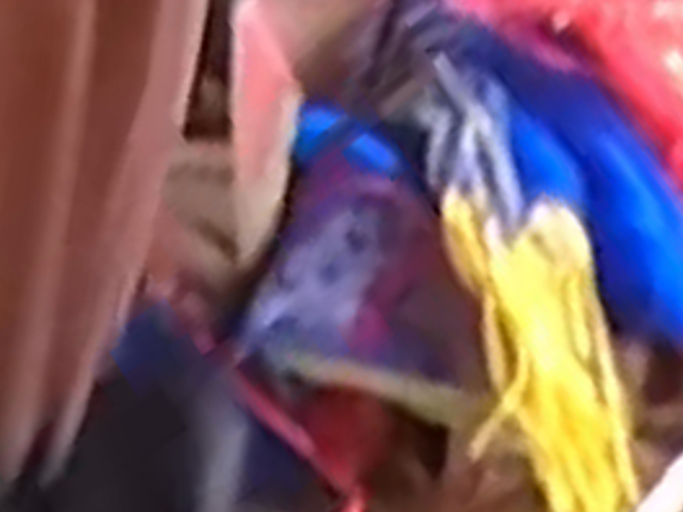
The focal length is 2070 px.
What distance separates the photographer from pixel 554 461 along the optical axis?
5.231ft

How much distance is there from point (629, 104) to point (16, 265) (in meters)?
1.39

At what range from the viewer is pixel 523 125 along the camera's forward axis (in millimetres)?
1661

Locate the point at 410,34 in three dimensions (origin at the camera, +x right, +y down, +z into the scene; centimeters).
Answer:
(6.5, -20.8, 194.4)

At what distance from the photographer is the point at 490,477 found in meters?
1.69

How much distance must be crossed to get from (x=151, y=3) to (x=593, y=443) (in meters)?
1.31

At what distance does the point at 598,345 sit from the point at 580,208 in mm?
110

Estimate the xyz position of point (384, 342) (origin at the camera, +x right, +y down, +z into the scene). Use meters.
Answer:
(0.033, 0.066, 1.586)

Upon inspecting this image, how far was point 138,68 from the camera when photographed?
357 mm

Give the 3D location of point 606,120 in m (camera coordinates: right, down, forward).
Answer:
(0.217, -0.111, 1.686)

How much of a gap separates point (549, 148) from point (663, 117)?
11.3 centimetres

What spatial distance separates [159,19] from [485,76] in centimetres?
132.9

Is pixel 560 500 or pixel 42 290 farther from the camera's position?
pixel 560 500

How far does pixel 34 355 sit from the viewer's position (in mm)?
349

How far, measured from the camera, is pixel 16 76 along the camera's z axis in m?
0.34

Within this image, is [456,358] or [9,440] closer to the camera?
[9,440]

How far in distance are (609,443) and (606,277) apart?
135 mm

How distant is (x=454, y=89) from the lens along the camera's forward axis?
5.492 feet

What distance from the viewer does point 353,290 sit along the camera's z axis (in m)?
1.60

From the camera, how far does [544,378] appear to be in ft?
5.24
